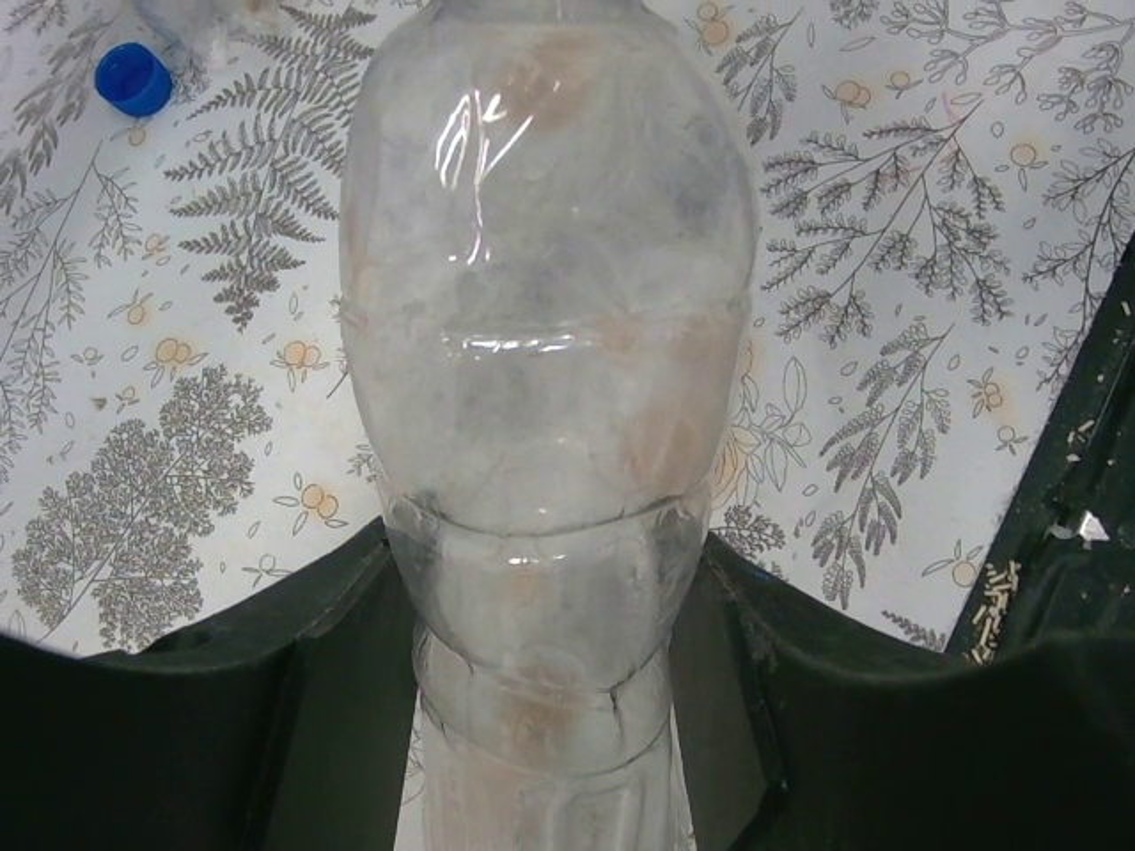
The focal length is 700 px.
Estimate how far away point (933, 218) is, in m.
0.261
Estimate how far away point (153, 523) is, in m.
0.285
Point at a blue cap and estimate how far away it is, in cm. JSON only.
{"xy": [132, 78], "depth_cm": 31.5}
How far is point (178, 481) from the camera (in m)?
0.287
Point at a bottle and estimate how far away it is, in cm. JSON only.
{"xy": [545, 252], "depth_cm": 9.1}
